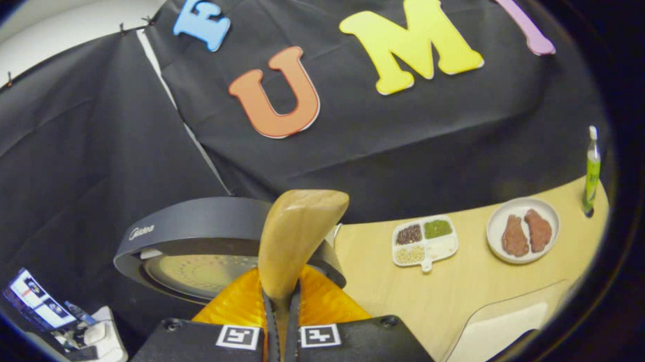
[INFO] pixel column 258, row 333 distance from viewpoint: 0.06m
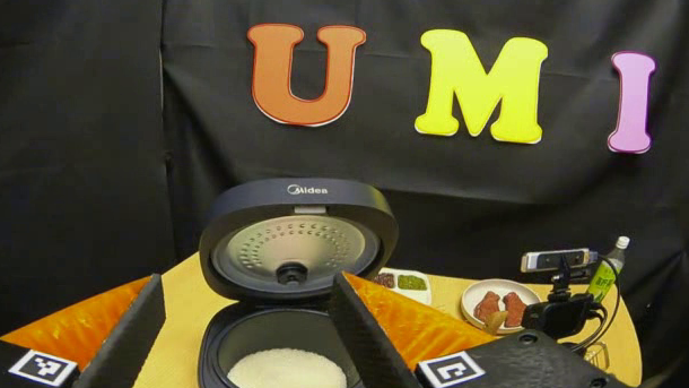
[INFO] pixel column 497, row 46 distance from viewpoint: 0.76m
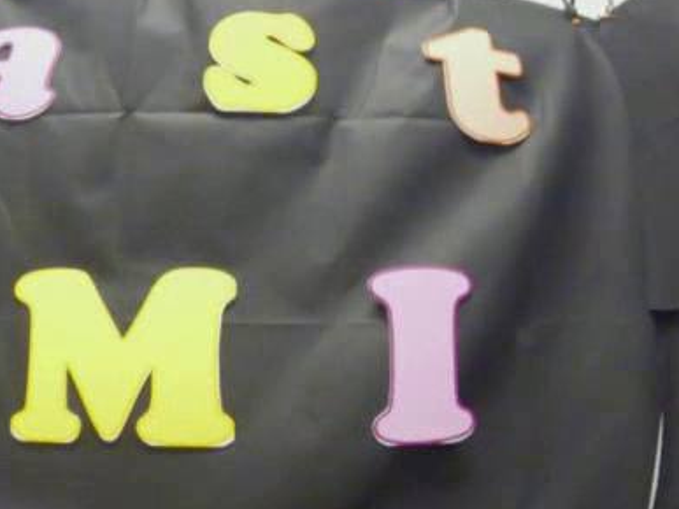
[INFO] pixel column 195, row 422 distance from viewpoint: 0.79m
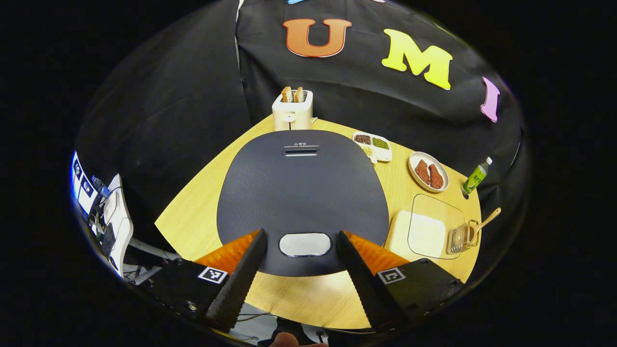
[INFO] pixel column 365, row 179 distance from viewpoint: 0.18m
